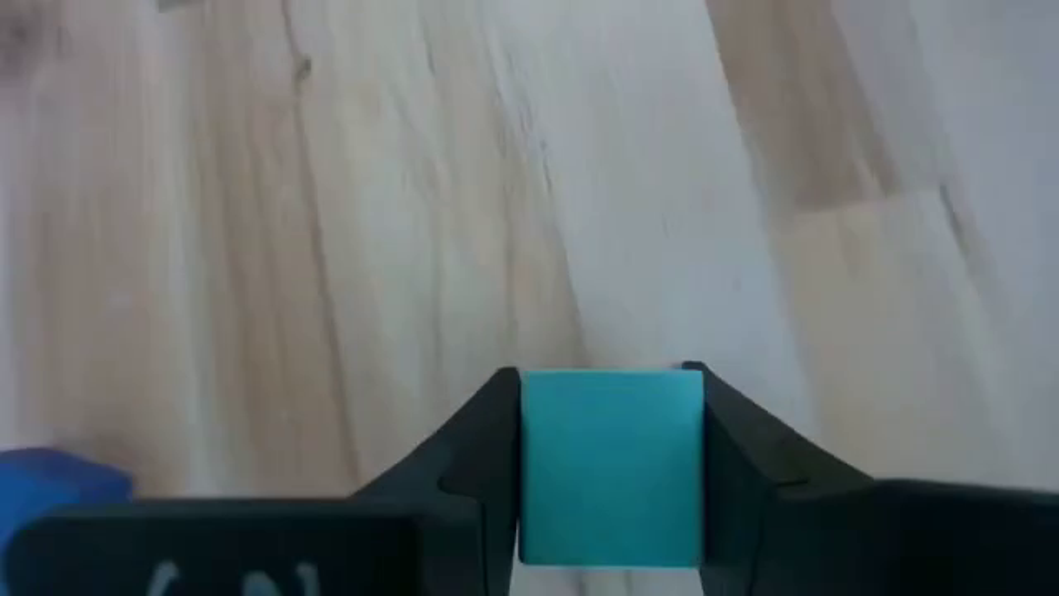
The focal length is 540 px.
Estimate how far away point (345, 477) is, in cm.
11.0
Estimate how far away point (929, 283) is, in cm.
10.5
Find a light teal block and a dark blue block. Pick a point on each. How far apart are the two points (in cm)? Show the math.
Light teal block: at (613, 422), depth ~ 8.4 cm
Dark blue block: at (50, 479), depth ~ 10.3 cm
Offset in the image plane ~ 10.6 cm
Depth offset = 10.3 - 8.4 = 1.9 cm
Distance = sqrt(offset in the image plane**2 + depth offset**2) = sqrt(10.6**2 + 1.9**2) = 10.8 cm
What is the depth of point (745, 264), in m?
0.11
